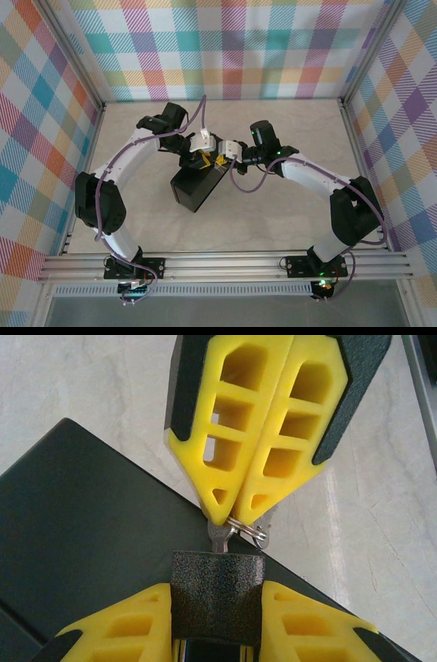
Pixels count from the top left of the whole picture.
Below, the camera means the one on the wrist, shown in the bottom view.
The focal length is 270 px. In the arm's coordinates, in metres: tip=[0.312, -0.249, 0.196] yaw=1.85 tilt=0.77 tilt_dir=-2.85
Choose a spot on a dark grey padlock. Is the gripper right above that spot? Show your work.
Dark grey padlock: at (217, 597)
Going straight down, the gripper lands at: (216, 600)
Offset right in the image ≈ 0.000 m
Offset up in the image ≈ 0.001 m
Image right, in the arm's axes = (cos(yaw), sin(yaw)) = (cos(1.85), sin(1.85)) = (-0.276, 0.961)
Image up, in the arm's axes = (-sin(yaw), cos(yaw)) = (-0.961, -0.276)
Move = offset right × image right + offset up × image up = 0.000 × (-0.276, 0.961) + 0.001 × (-0.961, -0.276) = (-0.001, 0.000) m
Target = tip + move = (0.312, -0.249) + (-0.001, 0.000) = (0.311, -0.249) m
Distance to move = √((-0.001)² + 0.000²) = 0.001 m
Lined up (within 0.02 m)? 0.001 < 0.02, so yes
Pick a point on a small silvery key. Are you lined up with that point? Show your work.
Small silvery key: at (218, 535)
Going straight down, the gripper lands at: (216, 600)
Offset right in the image ≈ 0.001 m
Offset up in the image ≈ 0.022 m
Image right, in the arm's axes = (cos(yaw), sin(yaw)) = (cos(1.85), sin(1.85)) = (-0.276, 0.961)
Image up, in the arm's axes = (-sin(yaw), cos(yaw)) = (-0.961, -0.276)
Move = offset right × image right + offset up × image up = 0.001 × (-0.276, 0.961) + 0.022 × (-0.961, -0.276) = (-0.021, -0.005) m
Target = tip + move = (0.312, -0.249) + (-0.021, -0.005) = (0.291, -0.254) m
Distance to move = √((-0.021)² + (-0.005)²) = 0.022 m
Lined up (within 0.02 m)? 0.022 ≥ 0.02, so no
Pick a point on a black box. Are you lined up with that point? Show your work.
Black box: at (82, 526)
Going straight down, the gripper lands at: (216, 600)
Offset right in the image ≈ -0.053 m
Offset up in the image ≈ 0.027 m
Image right, in the arm's axes = (cos(yaw), sin(yaw)) = (cos(1.85), sin(1.85)) = (-0.276, 0.961)
Image up, in the arm's axes = (-sin(yaw), cos(yaw)) = (-0.961, -0.276)
Move = offset right × image right + offset up × image up = -0.053 × (-0.276, 0.961) + 0.027 × (-0.961, -0.276) = (-0.011, -0.058) m
Target = tip + move = (0.312, -0.249) + (-0.011, -0.058) = (0.301, -0.307) m
Distance to move = √((-0.011)² + (-0.058)²) = 0.059 m
Lined up (within 0.02 m)? 0.059 ≥ 0.02, so no
